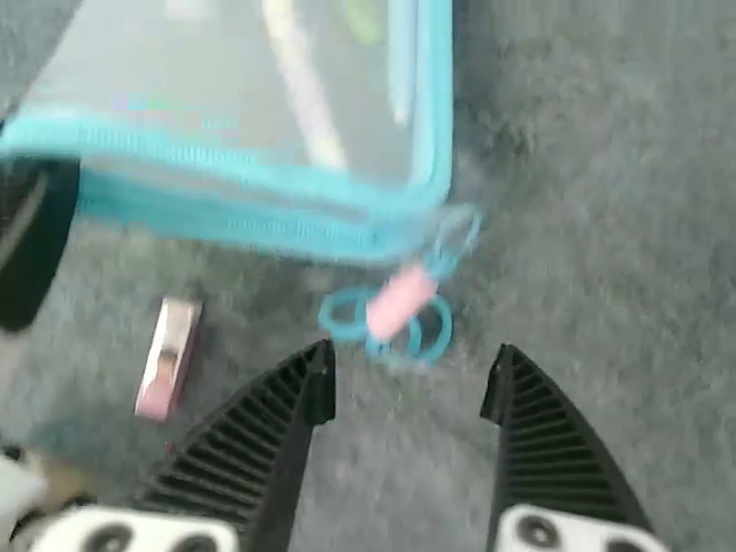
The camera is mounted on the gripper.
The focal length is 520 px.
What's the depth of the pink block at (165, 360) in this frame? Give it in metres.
Somewhere near 0.250 metres.
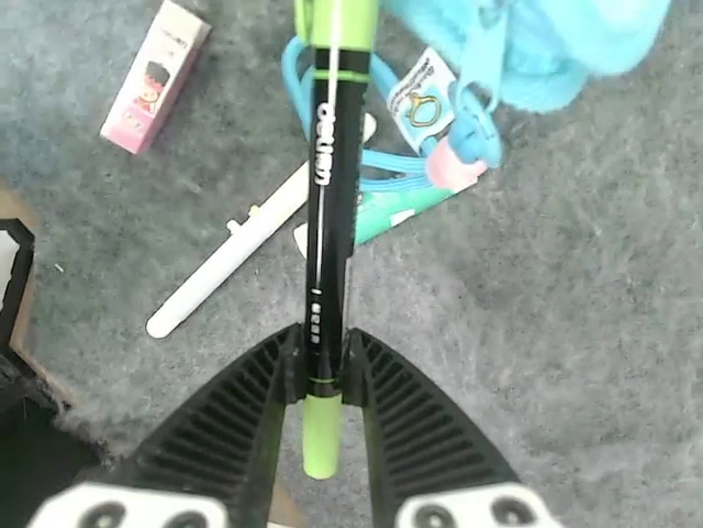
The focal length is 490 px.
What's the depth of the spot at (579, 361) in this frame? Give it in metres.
Somewhere near 0.251 metres.
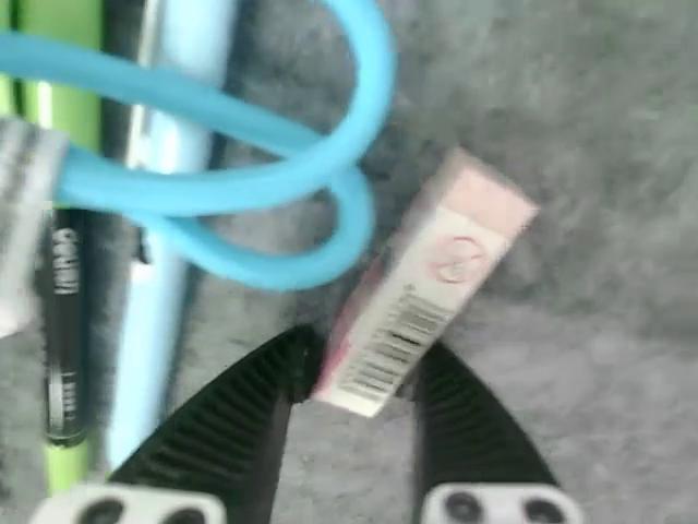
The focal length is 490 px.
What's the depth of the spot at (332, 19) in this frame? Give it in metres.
Somewhere near 0.081 metres.
